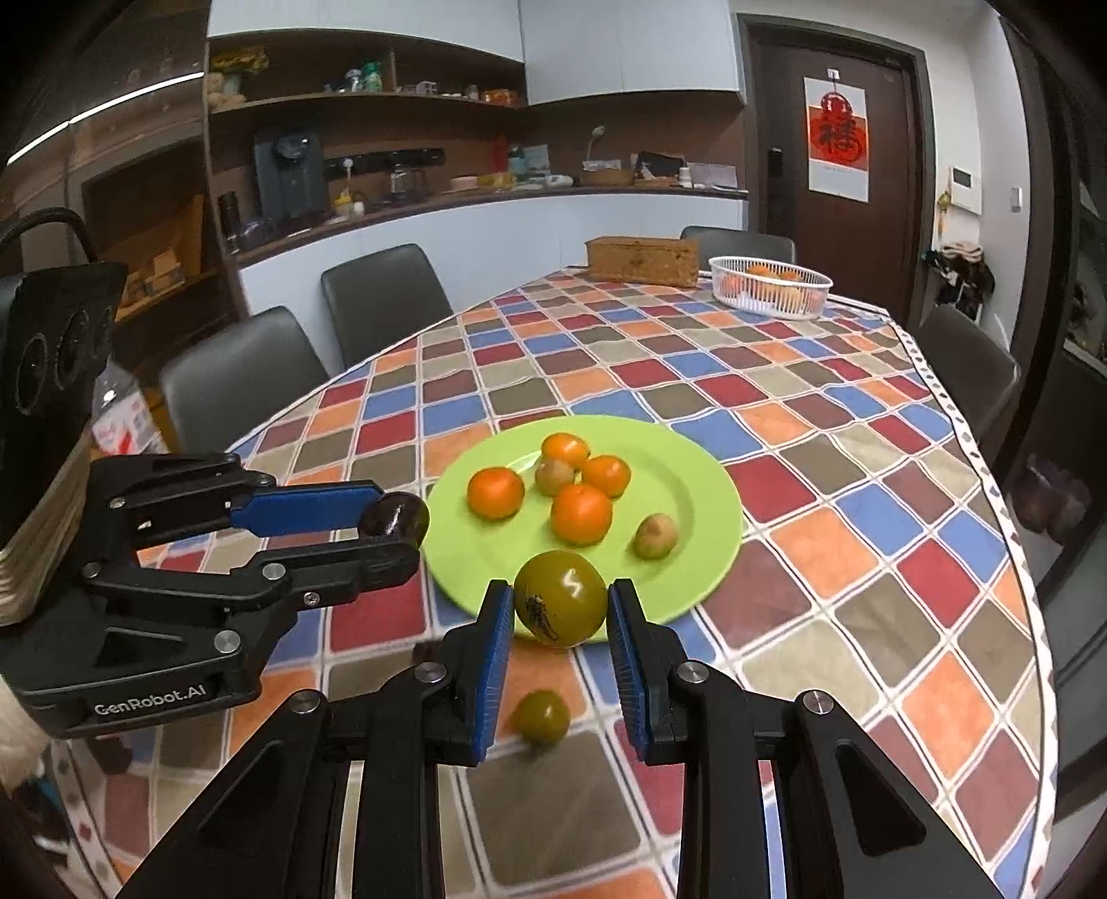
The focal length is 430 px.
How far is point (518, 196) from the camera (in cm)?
154.3
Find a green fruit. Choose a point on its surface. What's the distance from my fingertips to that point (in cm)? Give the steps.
Where the fingertips would meet: pixel (563, 594), depth ≈ 12.9 cm
Green fruit: pixel (561, 607), depth ≈ 11.3 cm
Forward = object depth - fingertip depth = 11.3 - 12.9 = -1.6 cm
Right of the fingertips ≈ -0.1 cm
Down from the fingertips ≈ -0.1 cm
Straight-line distance = √(forward² + right² + down²) = √((-1.6)² + (-0.1)² + (-0.1)²) = 1.6 cm
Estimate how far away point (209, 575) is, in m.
0.08
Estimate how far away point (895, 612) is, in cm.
20.5
